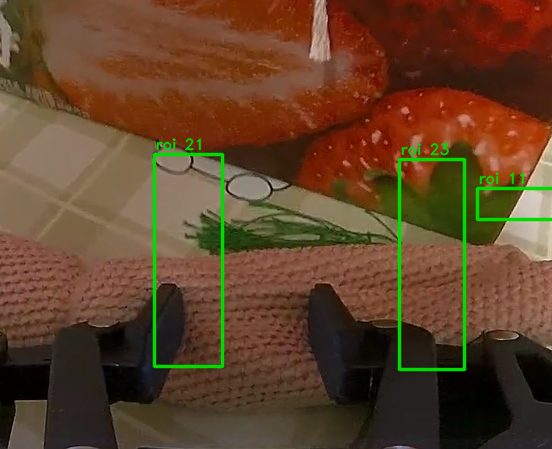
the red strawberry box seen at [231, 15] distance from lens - 17.2 cm
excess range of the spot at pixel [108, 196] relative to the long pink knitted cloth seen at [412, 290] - 7.4 cm
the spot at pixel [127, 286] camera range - 14.3 cm
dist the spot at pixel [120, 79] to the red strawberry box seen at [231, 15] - 6.9 cm
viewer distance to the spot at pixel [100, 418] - 6.5 cm
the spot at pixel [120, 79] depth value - 21.7 cm
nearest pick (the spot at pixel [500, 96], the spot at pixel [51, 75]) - the spot at pixel [500, 96]
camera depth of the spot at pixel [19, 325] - 14.3 cm
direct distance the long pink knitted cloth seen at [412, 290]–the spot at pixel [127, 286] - 7.8 cm
